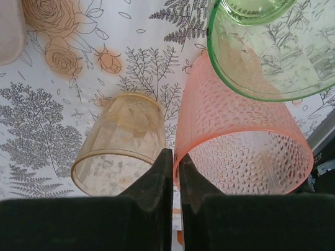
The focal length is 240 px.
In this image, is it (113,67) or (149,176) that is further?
(113,67)

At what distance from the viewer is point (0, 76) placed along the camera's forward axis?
0.216 metres

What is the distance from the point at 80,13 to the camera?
0.173 metres

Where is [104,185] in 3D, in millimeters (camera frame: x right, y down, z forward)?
(-54, 52, 209)

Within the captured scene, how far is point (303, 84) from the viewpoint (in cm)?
12.9

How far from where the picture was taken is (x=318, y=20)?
166 mm

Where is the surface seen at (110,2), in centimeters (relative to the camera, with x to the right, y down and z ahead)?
(-3.9, -8.4, 16.6)

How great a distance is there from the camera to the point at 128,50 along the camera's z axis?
0.629 ft

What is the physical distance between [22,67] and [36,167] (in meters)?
0.160

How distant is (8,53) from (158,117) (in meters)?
0.128

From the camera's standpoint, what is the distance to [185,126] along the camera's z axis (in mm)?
142

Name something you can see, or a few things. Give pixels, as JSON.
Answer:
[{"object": "green glass", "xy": [288, 37]}, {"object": "pink glass", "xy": [238, 137]}, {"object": "amber glass", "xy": [119, 143]}]

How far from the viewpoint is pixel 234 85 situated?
126mm

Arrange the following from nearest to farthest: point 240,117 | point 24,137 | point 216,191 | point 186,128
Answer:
point 216,191 → point 240,117 → point 186,128 → point 24,137

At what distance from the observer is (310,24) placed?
168 mm

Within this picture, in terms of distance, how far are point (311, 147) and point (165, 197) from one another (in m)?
0.247

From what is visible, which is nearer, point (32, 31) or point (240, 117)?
point (240, 117)

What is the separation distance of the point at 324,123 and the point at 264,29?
12.8 cm
